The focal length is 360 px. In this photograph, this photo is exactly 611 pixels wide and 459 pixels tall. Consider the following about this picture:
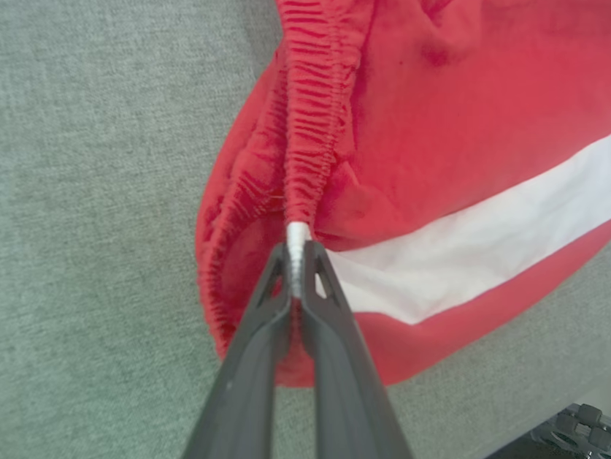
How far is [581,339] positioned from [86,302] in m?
0.215

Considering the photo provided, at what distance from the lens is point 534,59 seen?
0.176 meters

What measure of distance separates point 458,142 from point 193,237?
0.381ft

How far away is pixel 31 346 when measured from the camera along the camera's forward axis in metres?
0.098

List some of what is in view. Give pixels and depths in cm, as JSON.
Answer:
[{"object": "waistband", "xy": [314, 109], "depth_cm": 11.9}]

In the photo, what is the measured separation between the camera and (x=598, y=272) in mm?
178

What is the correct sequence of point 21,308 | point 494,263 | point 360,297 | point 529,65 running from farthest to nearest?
1. point 529,65
2. point 494,263
3. point 360,297
4. point 21,308

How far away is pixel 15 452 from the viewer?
9.2 centimetres

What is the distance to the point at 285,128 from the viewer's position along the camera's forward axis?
123 mm

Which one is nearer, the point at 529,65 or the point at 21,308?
the point at 21,308

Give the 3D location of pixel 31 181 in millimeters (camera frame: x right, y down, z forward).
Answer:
(-86, -15, 106)

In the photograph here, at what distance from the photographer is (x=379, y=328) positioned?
0.424 feet

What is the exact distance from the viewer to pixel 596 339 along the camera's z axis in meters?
0.174

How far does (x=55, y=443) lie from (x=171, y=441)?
33mm

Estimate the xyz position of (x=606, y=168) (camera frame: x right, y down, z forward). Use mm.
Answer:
(150, -30, 176)

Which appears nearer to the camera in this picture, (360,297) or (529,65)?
(360,297)

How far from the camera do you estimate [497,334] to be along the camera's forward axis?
0.153m

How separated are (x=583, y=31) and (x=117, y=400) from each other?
0.270 m
